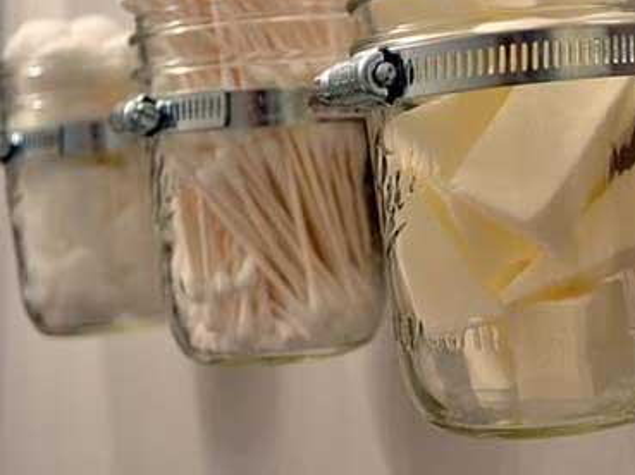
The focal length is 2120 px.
Which one is deeper in the image, the jar filled with cotton swab @ 252,128 or the jar filled with soap @ 524,178?
jar filled with cotton swab
The cream colored soap @ 549,154 width in mm? Digits only.
34
The jar filled with cotton swab @ 252,128 and the metal hose clamp @ 496,61: distance in mm? Digits only.
129
How far is the metal hose clamp @ 496,61 from where the picture was taken in mm? Digits only.
561
